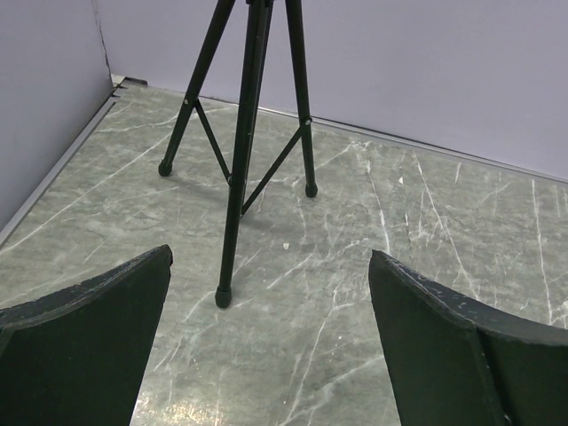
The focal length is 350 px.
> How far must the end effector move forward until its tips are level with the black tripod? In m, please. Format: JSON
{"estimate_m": 0.187}
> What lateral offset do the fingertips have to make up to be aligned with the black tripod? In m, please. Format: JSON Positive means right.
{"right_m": -0.016}
